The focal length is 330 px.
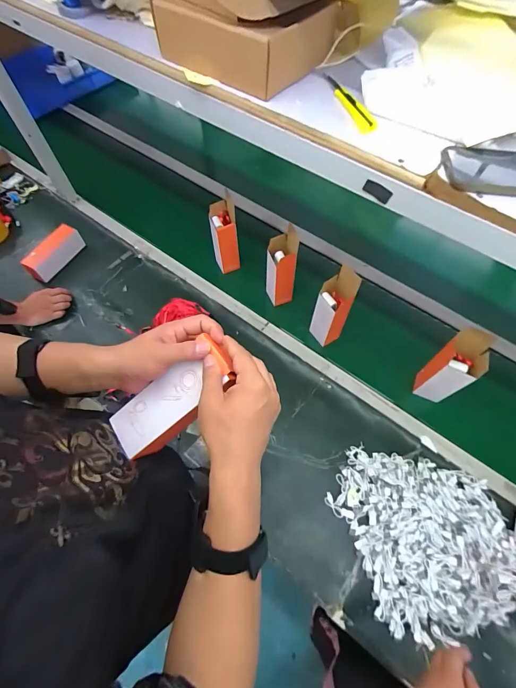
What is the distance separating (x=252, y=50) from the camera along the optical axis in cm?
44.1

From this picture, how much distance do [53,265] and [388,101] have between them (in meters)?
0.949

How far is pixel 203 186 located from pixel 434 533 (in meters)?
1.243

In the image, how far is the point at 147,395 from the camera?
0.422m

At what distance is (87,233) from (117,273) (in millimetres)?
198

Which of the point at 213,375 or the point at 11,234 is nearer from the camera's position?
the point at 213,375

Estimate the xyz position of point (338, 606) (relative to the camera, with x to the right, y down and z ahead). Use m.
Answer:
(0.154, 0.502, 0.639)

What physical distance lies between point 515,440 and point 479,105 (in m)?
0.935

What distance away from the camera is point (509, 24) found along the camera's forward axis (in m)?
0.420

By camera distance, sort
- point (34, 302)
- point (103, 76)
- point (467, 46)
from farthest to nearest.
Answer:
point (103, 76)
point (34, 302)
point (467, 46)

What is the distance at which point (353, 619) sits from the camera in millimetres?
630

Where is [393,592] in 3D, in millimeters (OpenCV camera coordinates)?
(259, 475, 640)

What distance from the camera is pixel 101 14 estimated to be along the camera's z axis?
60.3 centimetres

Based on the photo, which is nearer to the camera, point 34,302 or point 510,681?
point 510,681

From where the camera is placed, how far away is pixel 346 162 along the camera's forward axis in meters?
0.447

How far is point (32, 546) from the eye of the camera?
0.764 ft

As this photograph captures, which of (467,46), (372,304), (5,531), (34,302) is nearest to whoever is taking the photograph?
(5,531)

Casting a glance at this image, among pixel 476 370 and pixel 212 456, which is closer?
pixel 212 456

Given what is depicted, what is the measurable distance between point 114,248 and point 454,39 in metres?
0.950

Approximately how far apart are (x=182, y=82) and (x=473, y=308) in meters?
1.068

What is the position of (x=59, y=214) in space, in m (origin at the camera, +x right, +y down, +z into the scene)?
(-0.672, -0.439, 1.131)

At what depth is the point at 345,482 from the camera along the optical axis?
73.5 cm

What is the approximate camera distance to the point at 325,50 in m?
0.525
